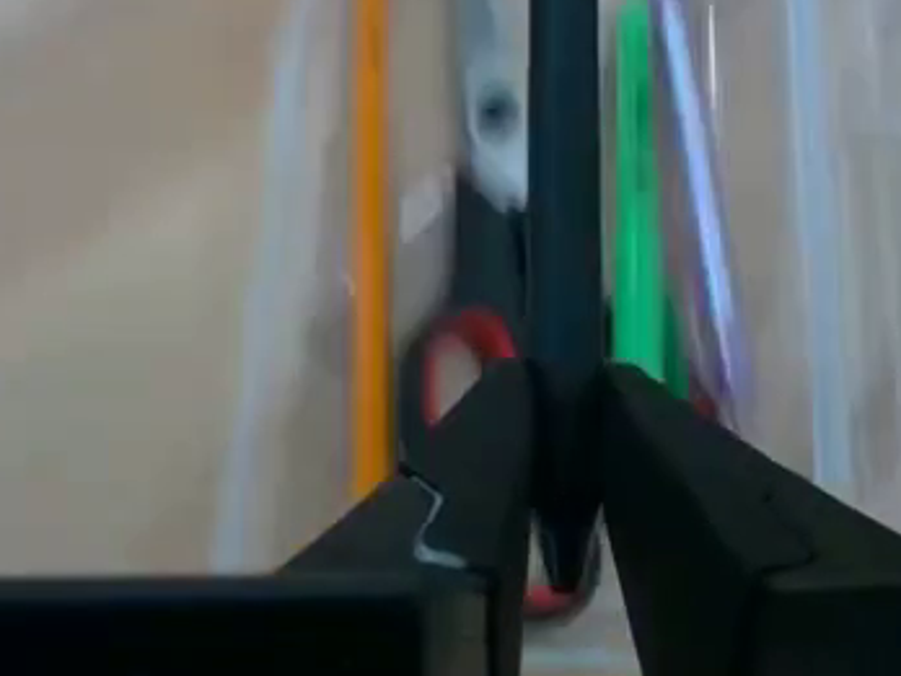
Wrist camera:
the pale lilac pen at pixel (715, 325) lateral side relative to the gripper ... right
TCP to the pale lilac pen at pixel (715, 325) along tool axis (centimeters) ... 9.9
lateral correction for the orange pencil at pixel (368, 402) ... left
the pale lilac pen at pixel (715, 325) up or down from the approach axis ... down
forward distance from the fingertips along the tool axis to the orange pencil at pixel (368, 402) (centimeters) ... 6.3
